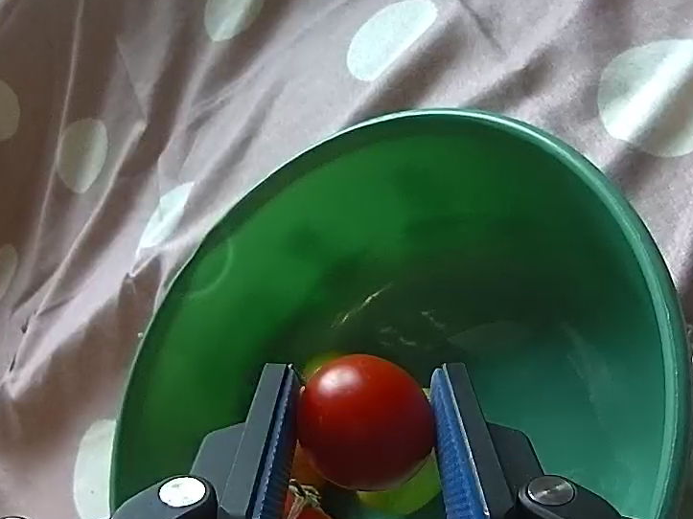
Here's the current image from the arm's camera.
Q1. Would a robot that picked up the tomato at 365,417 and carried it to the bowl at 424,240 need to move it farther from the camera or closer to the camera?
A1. farther

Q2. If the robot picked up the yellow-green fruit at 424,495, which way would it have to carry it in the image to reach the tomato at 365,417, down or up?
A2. up

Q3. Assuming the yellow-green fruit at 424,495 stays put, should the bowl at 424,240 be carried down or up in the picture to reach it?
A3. down

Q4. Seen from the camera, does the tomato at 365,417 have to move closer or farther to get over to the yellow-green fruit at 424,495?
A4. farther

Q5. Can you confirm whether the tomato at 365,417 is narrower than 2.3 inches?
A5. Yes.

